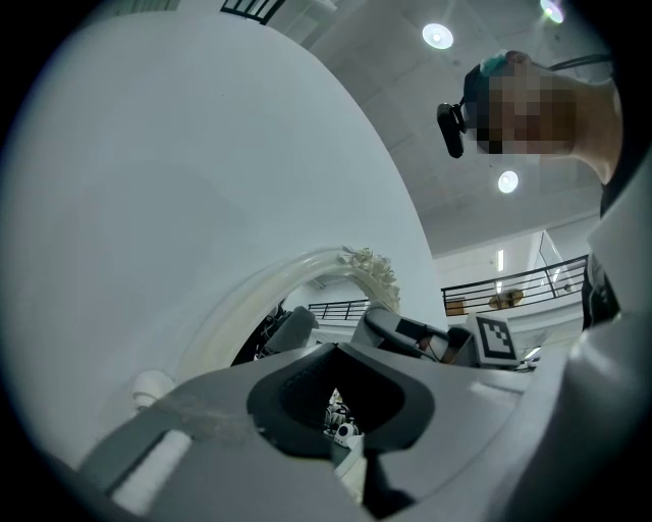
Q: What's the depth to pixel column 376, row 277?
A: 0.396 meters
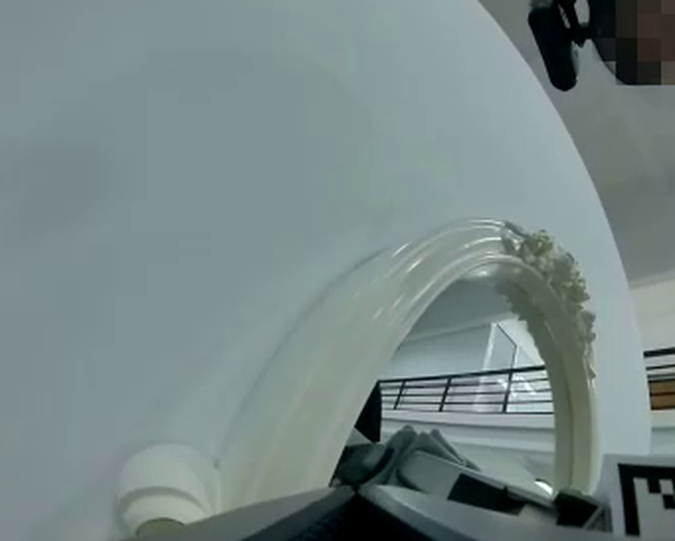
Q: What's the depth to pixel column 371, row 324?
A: 0.194 meters
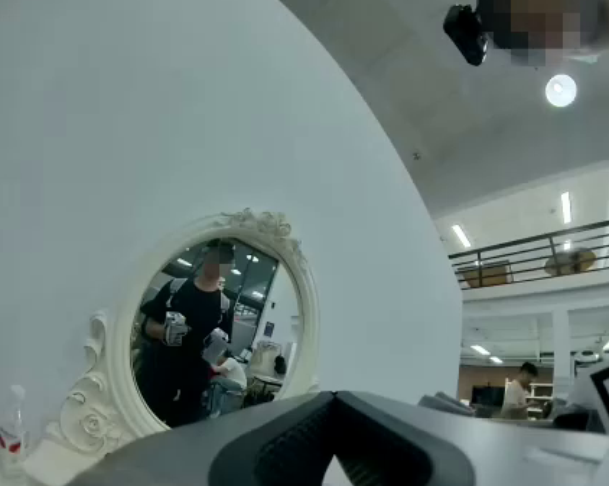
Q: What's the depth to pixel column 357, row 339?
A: 0.743 meters
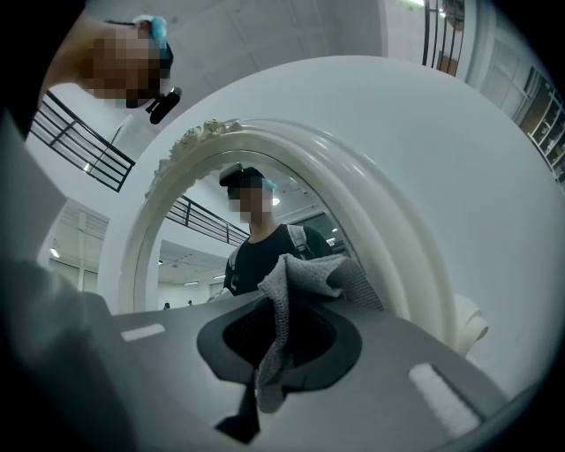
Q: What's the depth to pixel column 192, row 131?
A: 0.212 meters
